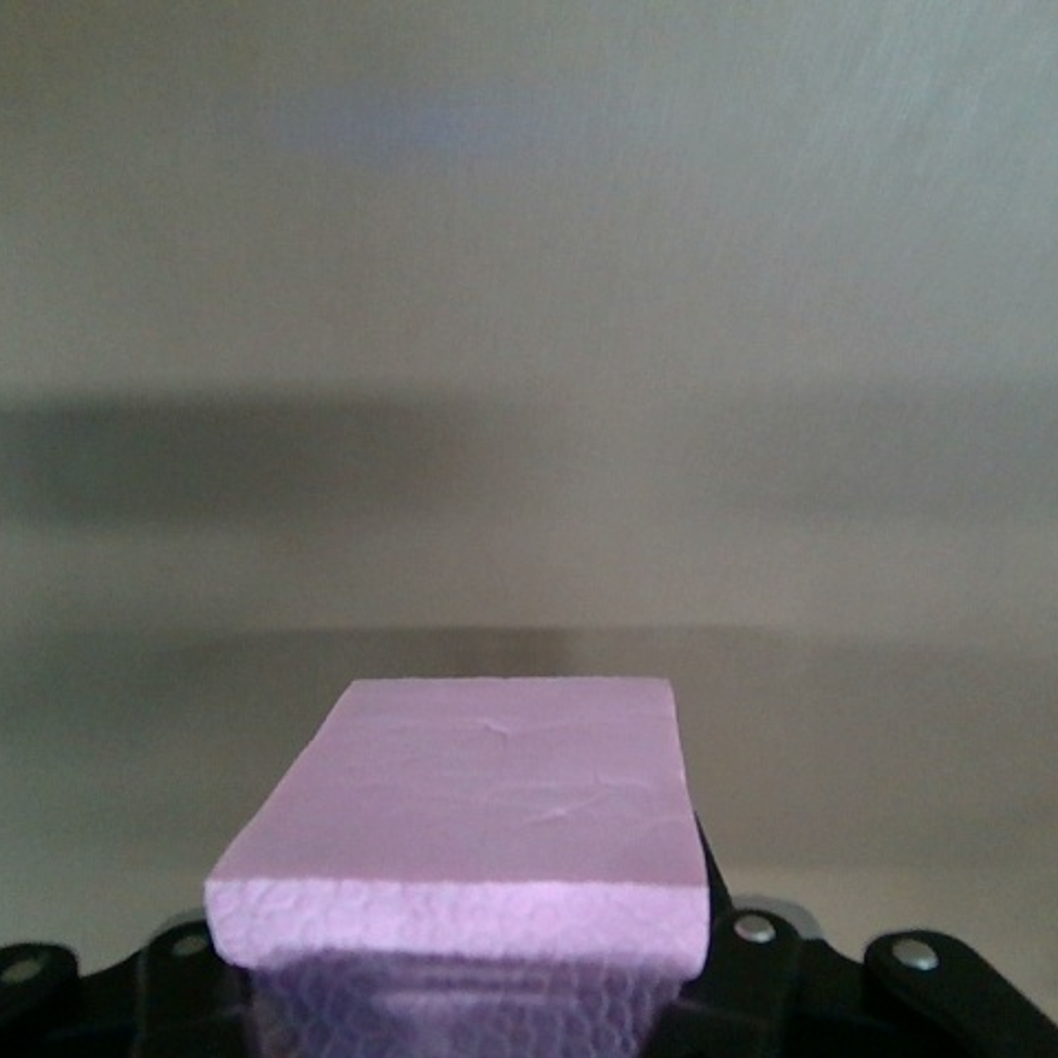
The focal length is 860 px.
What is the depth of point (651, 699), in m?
0.147
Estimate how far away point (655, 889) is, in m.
0.098
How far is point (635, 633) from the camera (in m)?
0.212
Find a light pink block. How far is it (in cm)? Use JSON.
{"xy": [459, 816], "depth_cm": 11.2}
